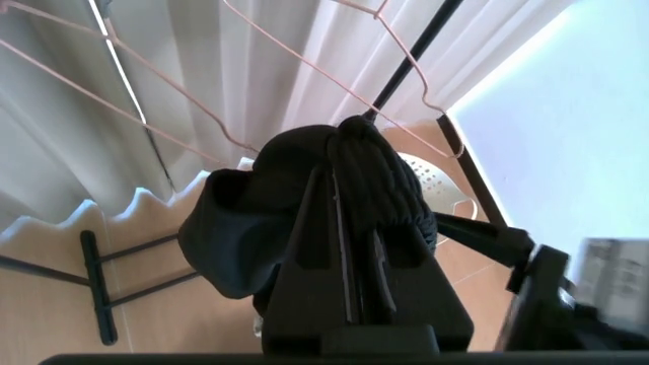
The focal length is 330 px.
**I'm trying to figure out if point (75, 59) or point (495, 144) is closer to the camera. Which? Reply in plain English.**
Of the two, point (75, 59) and point (495, 144), the one nearest the camera is point (75, 59).

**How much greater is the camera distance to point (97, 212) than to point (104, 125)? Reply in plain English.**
Along the optical axis, point (97, 212) is offset behind point (104, 125) by 0.4m.

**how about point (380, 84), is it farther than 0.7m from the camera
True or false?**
true

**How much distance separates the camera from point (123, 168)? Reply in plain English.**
From the look of it, point (123, 168) is 1.1m from the camera.

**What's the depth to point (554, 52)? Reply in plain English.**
In this image, the depth of point (554, 52) is roughly 1.3m.

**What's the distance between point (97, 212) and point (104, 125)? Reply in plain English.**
A straight line from point (97, 212) to point (104, 125) would be 0.5m long.

